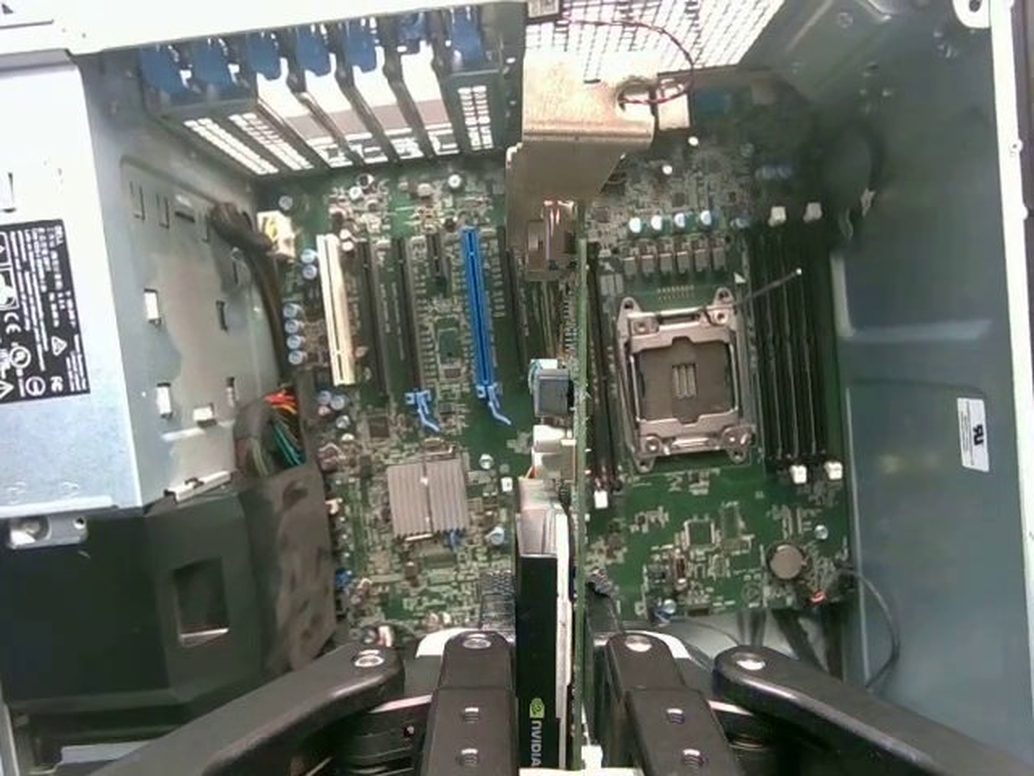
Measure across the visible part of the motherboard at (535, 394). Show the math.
Physical span ≈ 30.8 cm
Endpoints: (319, 439), (830, 335)
Apparent span = √((830 − 319)² + (439 − 335)²) = 521 px
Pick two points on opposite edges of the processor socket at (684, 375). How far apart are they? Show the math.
Physical span ≈ 8.4 cm
Endpoints: (678, 309), (691, 452)
Apparent span = √((691 − 678)² + (452 − 309)²) = 144 px
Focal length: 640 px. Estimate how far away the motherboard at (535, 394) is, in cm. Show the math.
Distance from the camera = focal length × physical span ÷ apparent span = 640 × 30.8 ÷ 521 = 37.8 cm
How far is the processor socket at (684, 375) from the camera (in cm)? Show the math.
Distance from the camera = focal length × physical span ÷ apparent span = 640 × 8.4 ÷ 144 = 37.3 cm
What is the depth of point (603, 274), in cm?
37.1
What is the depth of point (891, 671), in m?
0.350
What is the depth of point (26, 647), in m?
0.238
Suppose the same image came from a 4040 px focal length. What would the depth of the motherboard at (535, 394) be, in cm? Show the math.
Distance from the camera = focal length × physical span ÷ apparent span = 4040 × 30.8 ÷ 521 = 238.8 cm
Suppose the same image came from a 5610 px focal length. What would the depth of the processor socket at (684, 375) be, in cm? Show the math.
Distance from the camera = focal length × physical span ÷ apparent span = 5610 × 8.4 ÷ 144 = 327.2 cm
